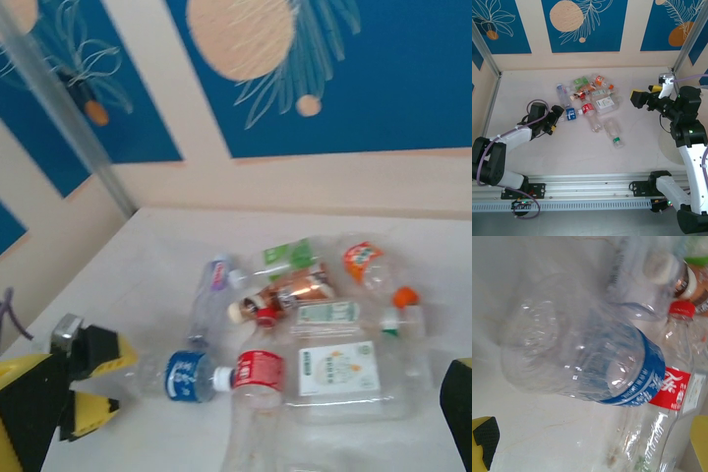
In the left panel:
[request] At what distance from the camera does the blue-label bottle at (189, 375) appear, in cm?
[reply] 49.0 centimeters.
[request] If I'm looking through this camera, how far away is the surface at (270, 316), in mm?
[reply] 541 millimeters.
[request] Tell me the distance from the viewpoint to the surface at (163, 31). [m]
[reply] 0.625 meters.
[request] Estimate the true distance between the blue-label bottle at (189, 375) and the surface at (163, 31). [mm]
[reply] 528 millimeters.
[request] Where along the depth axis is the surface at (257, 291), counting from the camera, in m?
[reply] 0.620 meters.
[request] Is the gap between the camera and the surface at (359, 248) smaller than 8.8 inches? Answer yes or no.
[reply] No.
